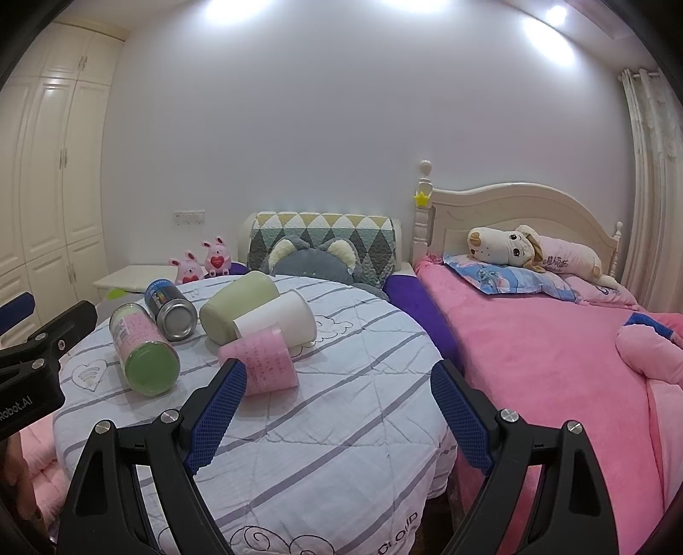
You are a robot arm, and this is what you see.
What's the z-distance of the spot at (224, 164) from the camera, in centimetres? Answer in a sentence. The spot at (224, 164) sits 121.6 cm from the camera.
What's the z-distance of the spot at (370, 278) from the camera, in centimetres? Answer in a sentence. The spot at (370, 278) sits 111.4 cm from the camera.
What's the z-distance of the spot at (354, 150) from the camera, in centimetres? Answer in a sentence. The spot at (354, 150) sits 115.3 cm from the camera.
